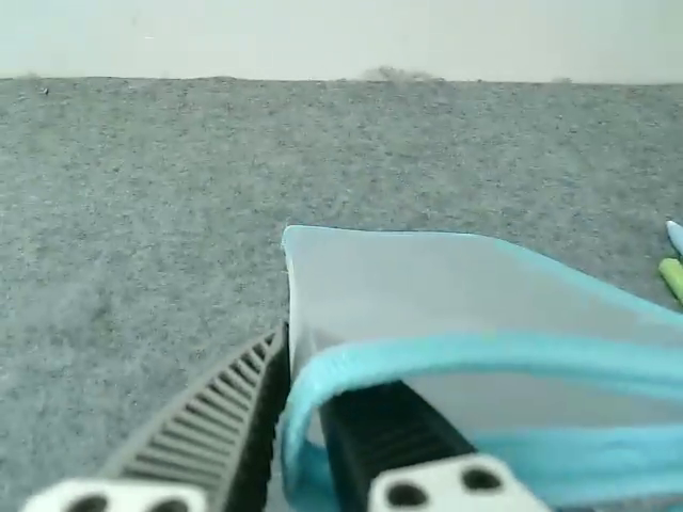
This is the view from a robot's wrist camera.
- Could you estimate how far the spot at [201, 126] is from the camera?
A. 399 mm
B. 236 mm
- A.
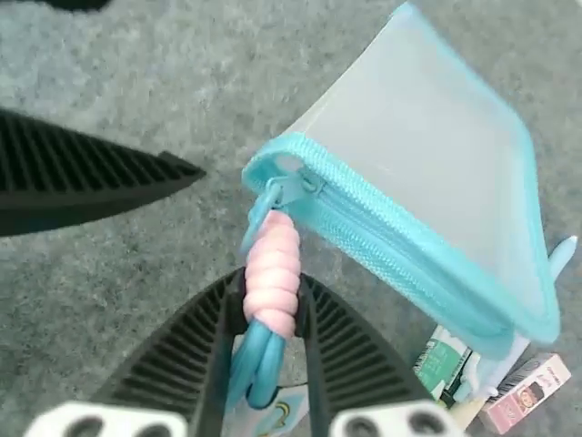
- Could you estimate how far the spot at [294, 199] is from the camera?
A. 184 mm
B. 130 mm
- B.
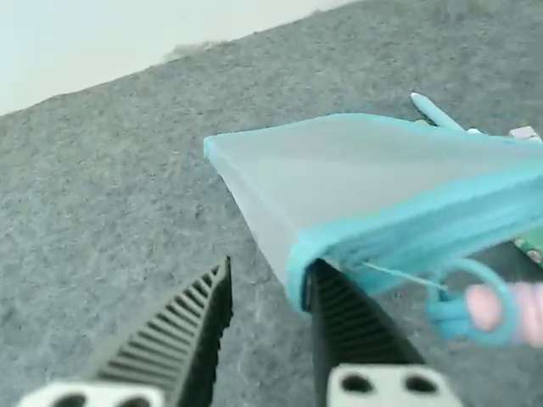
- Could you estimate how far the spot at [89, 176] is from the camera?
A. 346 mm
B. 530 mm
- A.
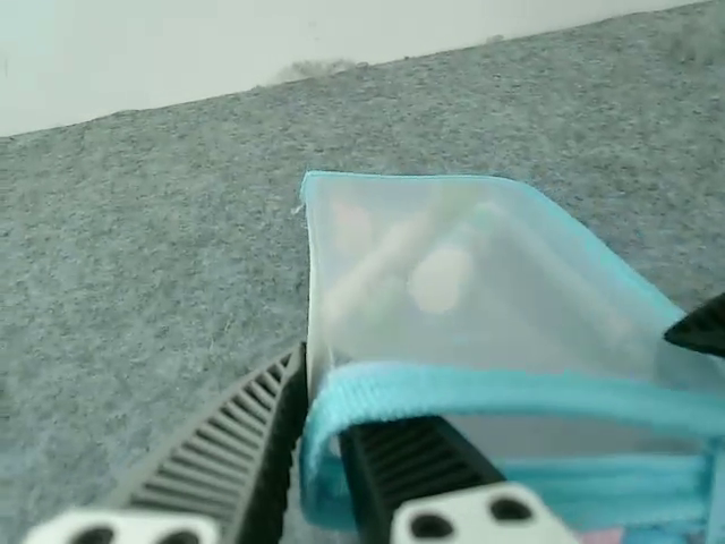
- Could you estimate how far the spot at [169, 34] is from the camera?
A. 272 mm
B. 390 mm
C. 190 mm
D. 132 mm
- B.
